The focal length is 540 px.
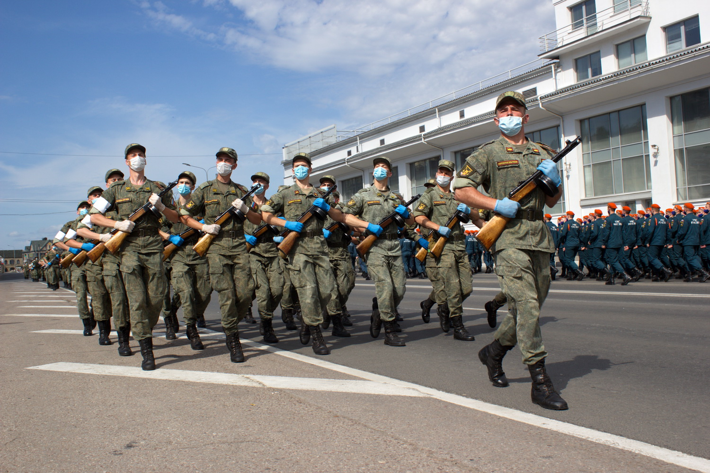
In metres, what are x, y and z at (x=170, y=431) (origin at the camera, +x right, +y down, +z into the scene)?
(-1.15, 1.22, 3.36)

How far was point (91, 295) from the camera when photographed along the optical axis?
7785mm

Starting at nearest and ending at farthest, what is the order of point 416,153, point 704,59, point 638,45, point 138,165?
point 138,165 < point 704,59 < point 638,45 < point 416,153

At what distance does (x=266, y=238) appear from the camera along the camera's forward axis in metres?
8.40

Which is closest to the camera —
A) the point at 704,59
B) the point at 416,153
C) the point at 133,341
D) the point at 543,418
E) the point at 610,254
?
the point at 543,418

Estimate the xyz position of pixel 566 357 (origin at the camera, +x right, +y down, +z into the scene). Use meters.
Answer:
(2.07, 1.18, 5.27)

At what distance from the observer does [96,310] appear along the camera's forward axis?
24.6 feet

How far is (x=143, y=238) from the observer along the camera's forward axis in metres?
5.89

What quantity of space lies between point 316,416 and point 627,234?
13.2 m

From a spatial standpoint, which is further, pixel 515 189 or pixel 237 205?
pixel 237 205

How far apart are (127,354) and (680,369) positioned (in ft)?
18.8

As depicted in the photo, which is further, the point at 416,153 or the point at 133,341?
the point at 416,153

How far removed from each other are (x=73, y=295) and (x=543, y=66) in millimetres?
23851

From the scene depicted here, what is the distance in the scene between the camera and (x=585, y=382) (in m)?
4.27

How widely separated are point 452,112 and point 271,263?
27.2m

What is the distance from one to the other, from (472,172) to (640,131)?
22504 mm

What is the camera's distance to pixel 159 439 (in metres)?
3.22

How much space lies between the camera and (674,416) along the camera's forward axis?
341 cm

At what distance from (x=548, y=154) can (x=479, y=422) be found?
2.23 metres

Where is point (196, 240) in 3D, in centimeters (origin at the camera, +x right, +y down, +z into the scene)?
(-226, 5, 770)

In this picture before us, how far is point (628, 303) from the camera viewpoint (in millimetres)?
9422

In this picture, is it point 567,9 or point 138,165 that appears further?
point 567,9

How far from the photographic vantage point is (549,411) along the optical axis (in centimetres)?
356
